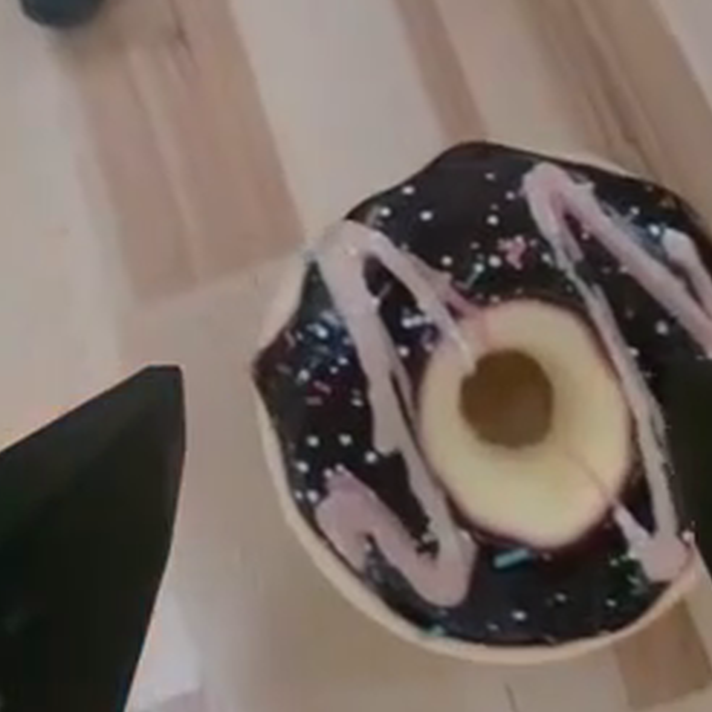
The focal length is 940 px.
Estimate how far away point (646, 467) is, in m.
0.142
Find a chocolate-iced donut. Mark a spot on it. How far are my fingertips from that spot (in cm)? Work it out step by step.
Where the fingertips would meet: pixel (440, 404), depth: about 11.0 cm
Chocolate-iced donut: pixel (499, 406), depth: about 14.2 cm
Ahead = object depth - fingertip depth = 14.2 - 11.0 = 3.2 cm
Right of the fingertips: about 1.2 cm
Down from the fingertips: about 0.6 cm
Total distance = sqrt(ahead^2 + right^2 + down^2) = sqrt(3.2^2 + 1.2^2 + 0.6^2) = 3.5 cm
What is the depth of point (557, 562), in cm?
14.0
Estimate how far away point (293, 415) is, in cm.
13.9
